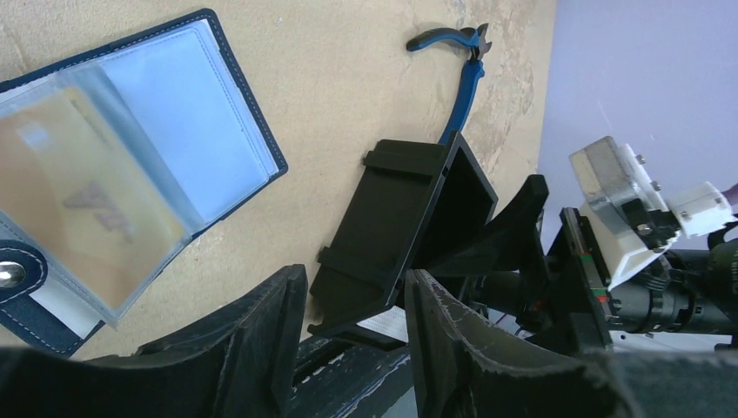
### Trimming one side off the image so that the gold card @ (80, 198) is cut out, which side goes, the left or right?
Left

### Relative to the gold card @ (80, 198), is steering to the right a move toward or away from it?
Away from

